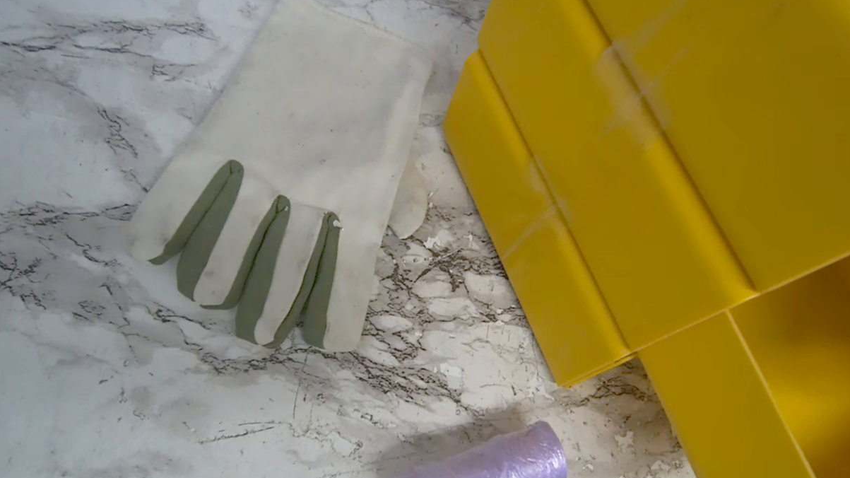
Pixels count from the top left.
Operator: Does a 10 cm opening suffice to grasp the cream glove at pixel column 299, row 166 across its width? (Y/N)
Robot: N
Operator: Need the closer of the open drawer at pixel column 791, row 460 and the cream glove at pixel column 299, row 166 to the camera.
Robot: Of the open drawer at pixel column 791, row 460 and the cream glove at pixel column 299, row 166, the one in front from the camera's view is the open drawer.
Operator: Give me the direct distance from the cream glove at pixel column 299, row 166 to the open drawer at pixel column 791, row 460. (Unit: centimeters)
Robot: The vector from the cream glove at pixel column 299, row 166 to the open drawer at pixel column 791, row 460 has a length of 29.9 cm.
